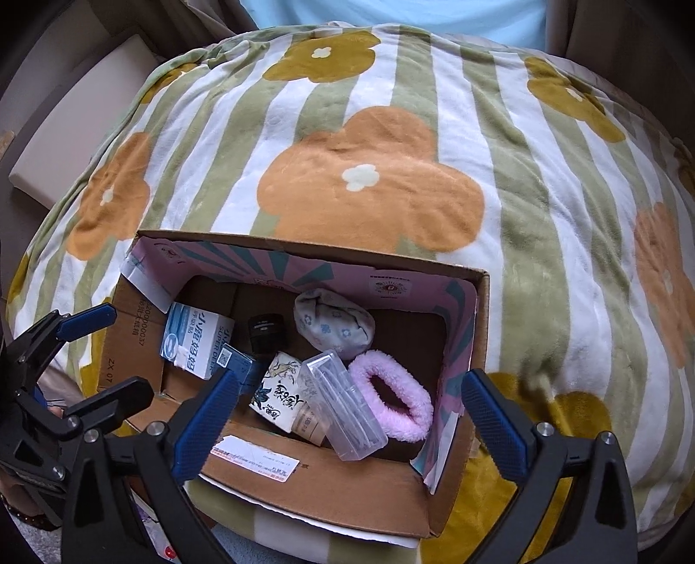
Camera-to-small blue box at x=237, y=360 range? 0.221 m.
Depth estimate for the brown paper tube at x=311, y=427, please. 0.201 m.
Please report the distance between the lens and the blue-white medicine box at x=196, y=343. 0.230 m.
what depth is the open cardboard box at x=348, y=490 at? 0.145 m.
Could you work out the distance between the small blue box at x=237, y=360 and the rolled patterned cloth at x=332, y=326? 0.099 m.
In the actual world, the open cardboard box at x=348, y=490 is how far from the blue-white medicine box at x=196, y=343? 0.192 m.
